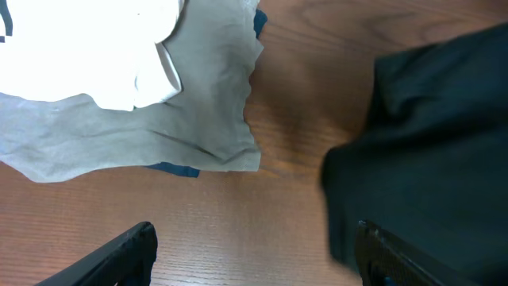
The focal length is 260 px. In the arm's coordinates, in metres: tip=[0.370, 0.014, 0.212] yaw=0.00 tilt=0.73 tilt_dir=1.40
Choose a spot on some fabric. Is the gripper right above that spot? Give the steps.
Fabric: at (78, 62)
Where the gripper would land: (227, 219)
Gap right in the picture ≈ -0.136 m
Gap up in the picture ≈ 0.129 m
Picture right, in the arm's axes = (cos(yaw), sin(yaw)) = (cos(0.00), sin(0.00)) = (1.000, 0.000)
Picture up, in the arm's axes = (-sin(yaw), cos(yaw)) = (0.000, 1.000)
Move = gap right × picture right + gap up × picture up = -0.136 × (1.000, 0.000) + 0.129 × (0.000, 1.000) = (-0.136, 0.129) m
New position = tip + move = (0.370, 0.014) + (-0.136, 0.129) = (0.234, 0.143) m
Length of the move = √((-0.136)² + 0.129²) = 0.187 m
Lined up (within 0.02 m)? 0.187 ≥ 0.02, so no
